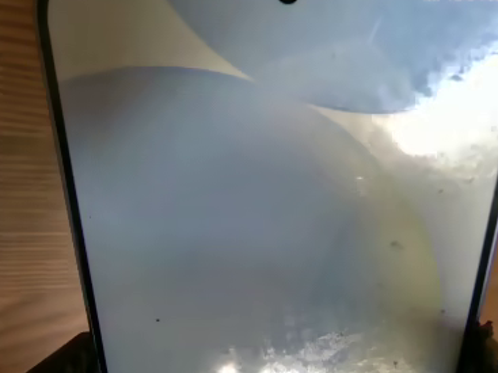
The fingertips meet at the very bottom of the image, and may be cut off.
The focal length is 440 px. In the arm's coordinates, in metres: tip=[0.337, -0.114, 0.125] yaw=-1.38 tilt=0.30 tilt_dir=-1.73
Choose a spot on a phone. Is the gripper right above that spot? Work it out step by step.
Phone: at (288, 94)
Spot straight below the gripper: (259, 358)
Error right in the image: about 0.006 m
Error up in the image: about 0.056 m
Image right, in the arm's axes = (cos(yaw), sin(yaw)) = (cos(-1.38), sin(-1.38)) = (0.190, -0.982)
Image up, in the arm's axes = (-sin(yaw), cos(yaw)) = (0.982, 0.190)
Move = error right * image right + error up * image up = 0.006 * (0.190, -0.982) + 0.056 * (0.982, 0.190) = (0.056, 0.005) m
New position = tip + move = (0.337, -0.114) + (0.056, 0.005) = (0.393, -0.109) m
Distance to move = sqrt(0.056^2 + 0.005^2) = 0.056 m
Lined up (within 0.02 m)? 0.056 >= 0.02, so no
